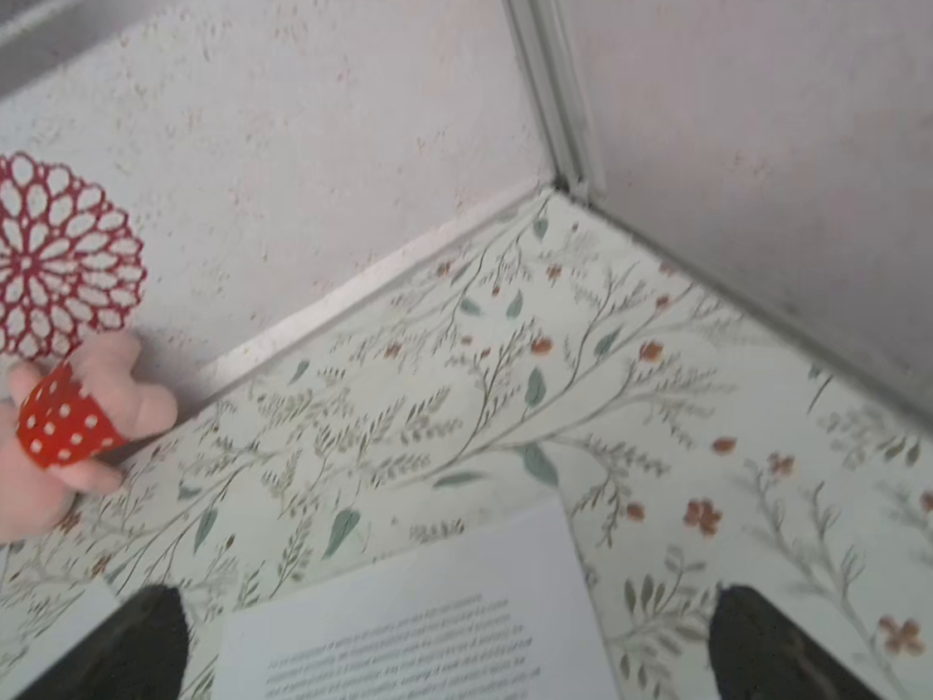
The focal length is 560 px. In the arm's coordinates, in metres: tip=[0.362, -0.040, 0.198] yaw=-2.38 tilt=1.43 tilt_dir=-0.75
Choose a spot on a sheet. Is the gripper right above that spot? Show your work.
Sheet: at (442, 651)
Going straight down, the gripper lands: below the image
Gap right in the image ≈ -0.079 m
Gap up in the image ≈ 0.079 m
Image right, in the arm's axes = (cos(yaw), sin(yaw)) = (cos(-2.38), sin(-2.38)) = (-0.724, -0.690)
Image up, in the arm's axes = (-sin(yaw), cos(yaw)) = (0.690, -0.724)
Move = gap right * image right + gap up * image up = -0.079 * (-0.724, -0.690) + 0.079 * (0.690, -0.724) = (0.112, -0.003) m
Target = tip + move = (0.362, -0.040) + (0.112, -0.003) = (0.474, -0.043) m
Length of the move = sqrt(0.112^2 + (-0.003)^2) = 0.112 m
Lined up (within 0.02 m)? 0.112 >= 0.02, so no
